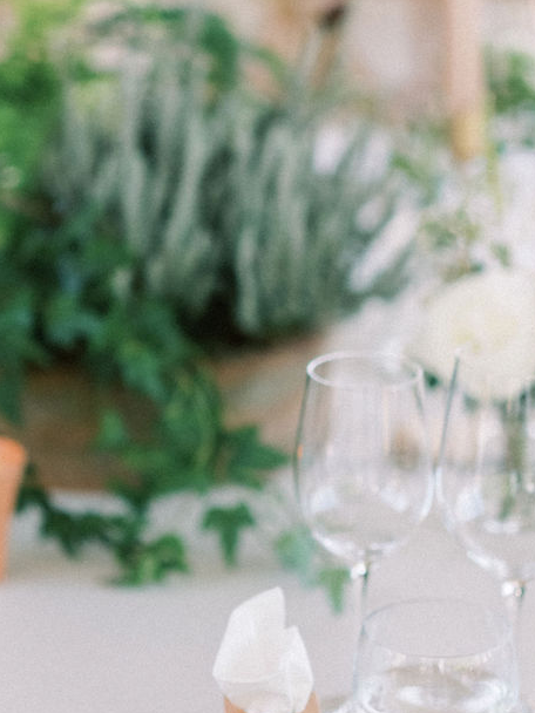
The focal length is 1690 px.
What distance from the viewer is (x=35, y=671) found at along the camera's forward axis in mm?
1099

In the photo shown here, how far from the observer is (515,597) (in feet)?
3.49

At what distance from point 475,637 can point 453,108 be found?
1.72 feet

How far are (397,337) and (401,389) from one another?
0.57 meters

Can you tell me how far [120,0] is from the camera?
4.69 feet

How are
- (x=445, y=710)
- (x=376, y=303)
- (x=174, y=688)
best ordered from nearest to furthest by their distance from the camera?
1. (x=445, y=710)
2. (x=174, y=688)
3. (x=376, y=303)

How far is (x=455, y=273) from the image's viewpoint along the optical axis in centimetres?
123

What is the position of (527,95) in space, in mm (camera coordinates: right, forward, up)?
(265, 1744, 267)

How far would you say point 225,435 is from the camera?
126 centimetres

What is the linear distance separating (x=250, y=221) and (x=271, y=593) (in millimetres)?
423

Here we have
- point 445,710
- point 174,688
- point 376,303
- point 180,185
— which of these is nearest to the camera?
point 445,710

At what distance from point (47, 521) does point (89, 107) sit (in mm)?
351

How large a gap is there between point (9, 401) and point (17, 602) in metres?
0.16

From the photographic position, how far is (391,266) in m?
1.36

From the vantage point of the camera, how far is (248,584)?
1.22 meters

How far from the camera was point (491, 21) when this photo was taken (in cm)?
364

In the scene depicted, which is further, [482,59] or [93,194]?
[482,59]

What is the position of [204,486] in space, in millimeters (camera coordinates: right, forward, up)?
(-46, 1231, -95)

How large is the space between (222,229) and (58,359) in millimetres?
164

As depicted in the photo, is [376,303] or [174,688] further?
[376,303]

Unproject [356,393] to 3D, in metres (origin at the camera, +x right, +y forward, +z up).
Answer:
(0.05, 1.02, -0.02)

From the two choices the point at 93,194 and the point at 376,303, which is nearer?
the point at 93,194

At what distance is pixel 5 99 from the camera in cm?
134
